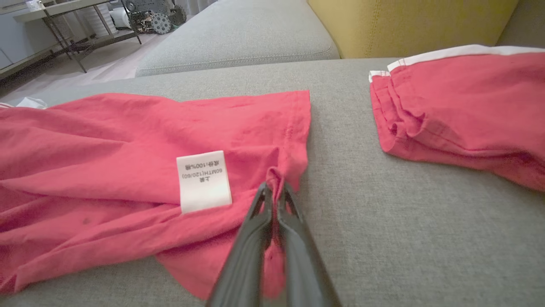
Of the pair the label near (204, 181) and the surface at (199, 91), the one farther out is the surface at (199, 91).
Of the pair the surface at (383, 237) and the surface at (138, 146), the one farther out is the surface at (138, 146).
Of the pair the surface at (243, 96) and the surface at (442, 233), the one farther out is the surface at (243, 96).
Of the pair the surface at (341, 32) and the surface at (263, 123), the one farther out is the surface at (341, 32).
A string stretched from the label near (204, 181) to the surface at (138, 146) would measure 9.8 centimeters.
